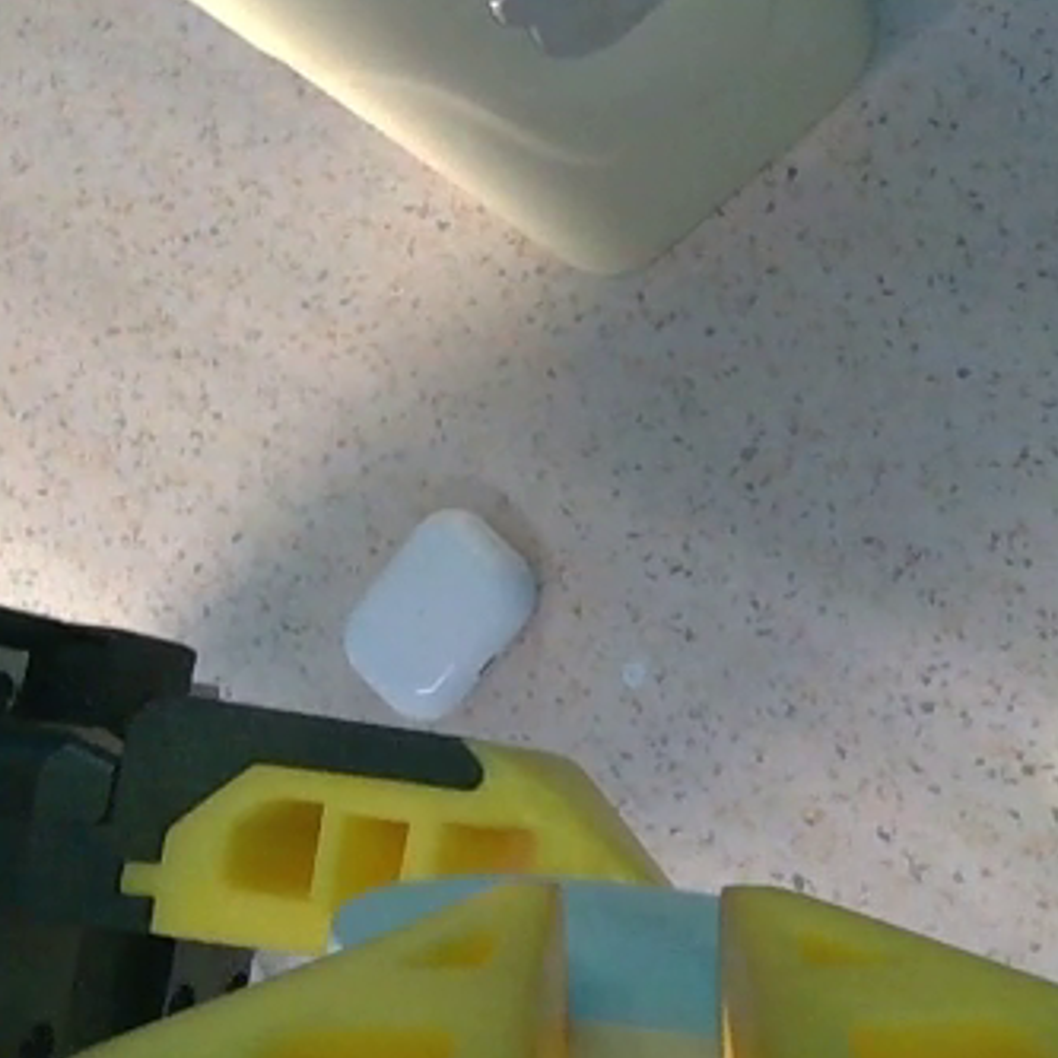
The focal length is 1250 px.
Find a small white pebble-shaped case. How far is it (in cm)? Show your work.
Pixel: (446, 602)
Edges: (376, 690), (500, 541)
Span in the image = √((500 - 376)² + (690 - 541)²) = 194 px
True span ≈ 5.8 cm
Depth = focal length · true span / span in the image = 1250 · 5.8 / 194 = 37.4 cm
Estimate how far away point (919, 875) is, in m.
0.321
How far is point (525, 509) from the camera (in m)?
0.381
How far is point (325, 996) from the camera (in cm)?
7.2
